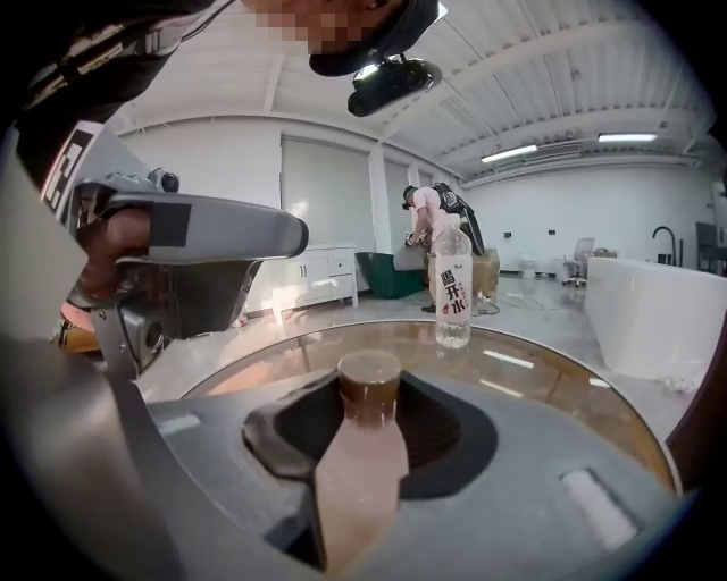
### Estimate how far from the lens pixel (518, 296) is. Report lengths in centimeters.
207.2 cm.

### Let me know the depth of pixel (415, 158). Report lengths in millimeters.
3428 mm.

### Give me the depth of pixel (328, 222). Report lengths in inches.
106.7 in.

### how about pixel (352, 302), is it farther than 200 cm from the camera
Yes.

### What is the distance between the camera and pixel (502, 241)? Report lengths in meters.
4.086 m.

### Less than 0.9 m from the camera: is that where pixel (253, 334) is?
No.

